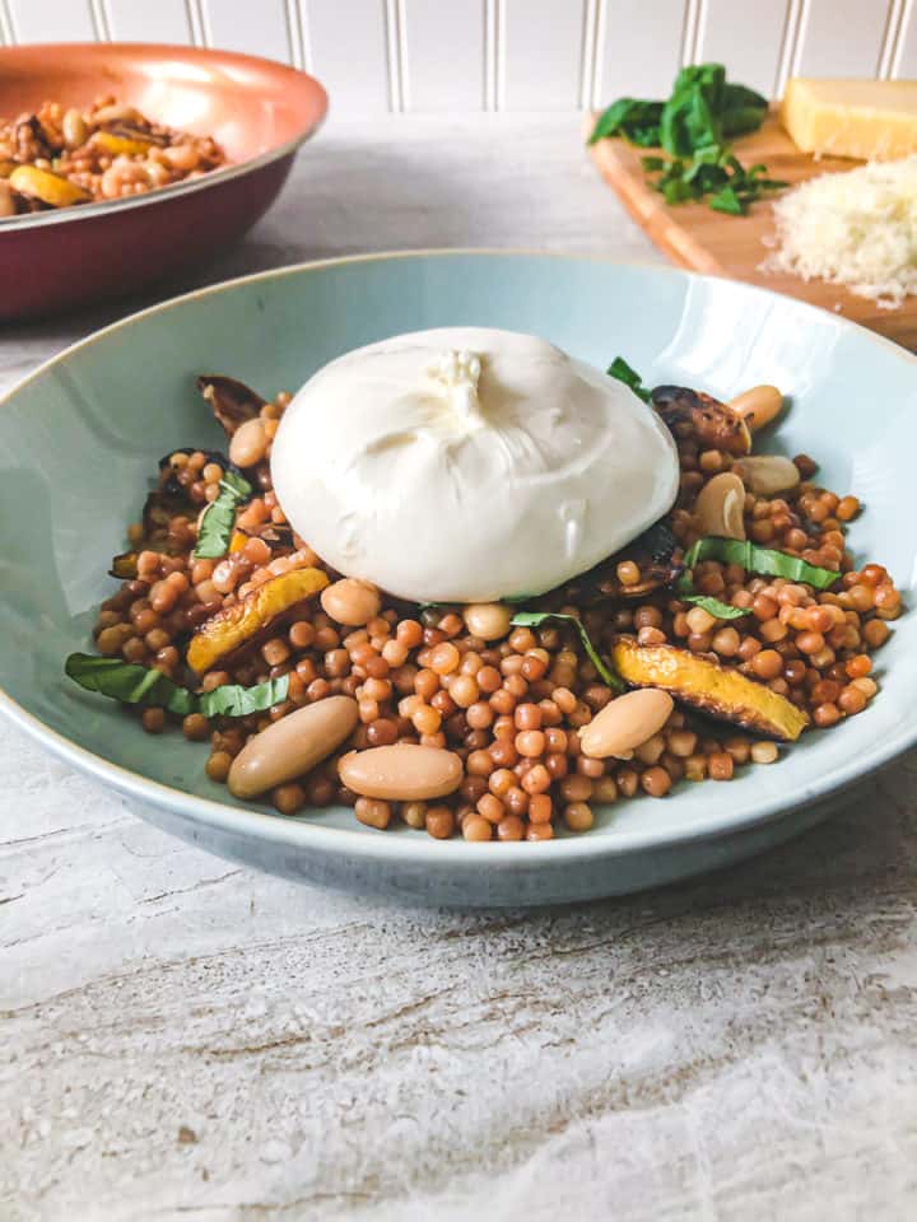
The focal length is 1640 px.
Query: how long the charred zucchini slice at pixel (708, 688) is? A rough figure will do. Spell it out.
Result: Four centimetres.
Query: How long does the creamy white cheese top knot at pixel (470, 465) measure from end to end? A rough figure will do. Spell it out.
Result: Seven centimetres.
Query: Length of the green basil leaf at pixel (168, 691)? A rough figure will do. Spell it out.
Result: Four centimetres.
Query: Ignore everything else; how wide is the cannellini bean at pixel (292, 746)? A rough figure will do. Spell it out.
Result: One centimetre.
